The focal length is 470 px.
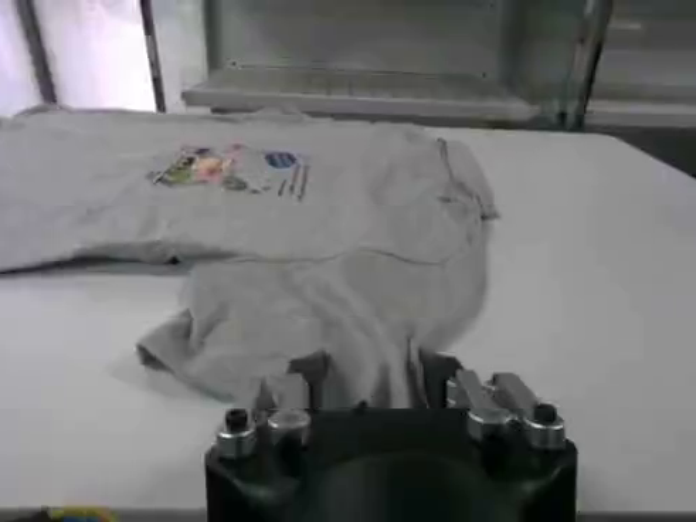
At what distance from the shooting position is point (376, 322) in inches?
9.87

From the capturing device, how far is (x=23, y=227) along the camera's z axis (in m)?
0.355

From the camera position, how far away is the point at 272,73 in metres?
1.440

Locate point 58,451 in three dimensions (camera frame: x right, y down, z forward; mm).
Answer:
(-114, 75, 186)

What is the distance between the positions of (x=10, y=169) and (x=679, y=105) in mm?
1583

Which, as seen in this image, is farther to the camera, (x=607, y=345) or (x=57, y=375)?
(x=607, y=345)

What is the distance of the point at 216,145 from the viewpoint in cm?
55.7

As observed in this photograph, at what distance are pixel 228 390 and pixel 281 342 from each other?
36 mm

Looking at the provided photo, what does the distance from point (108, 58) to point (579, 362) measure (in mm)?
1947

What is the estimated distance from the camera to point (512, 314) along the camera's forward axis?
0.279 m

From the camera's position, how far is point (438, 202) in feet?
1.317

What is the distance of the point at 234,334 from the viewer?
24.1 centimetres

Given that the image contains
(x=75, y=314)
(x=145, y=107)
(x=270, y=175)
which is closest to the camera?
(x=75, y=314)

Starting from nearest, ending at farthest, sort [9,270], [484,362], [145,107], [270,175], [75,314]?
[484,362]
[75,314]
[9,270]
[270,175]
[145,107]

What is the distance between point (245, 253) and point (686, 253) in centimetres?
33.8

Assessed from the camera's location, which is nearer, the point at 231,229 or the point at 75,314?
the point at 75,314

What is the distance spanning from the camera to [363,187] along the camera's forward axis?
445 millimetres

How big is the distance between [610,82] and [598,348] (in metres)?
1.564

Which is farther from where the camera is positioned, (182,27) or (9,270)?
(182,27)

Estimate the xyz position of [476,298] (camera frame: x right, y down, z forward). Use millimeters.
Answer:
(81, 24, 292)

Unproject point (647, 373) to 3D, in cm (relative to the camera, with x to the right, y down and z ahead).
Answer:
(15.4, 5.8, 23.4)

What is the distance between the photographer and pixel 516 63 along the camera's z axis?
1413 mm

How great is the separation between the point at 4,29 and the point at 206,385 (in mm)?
2093
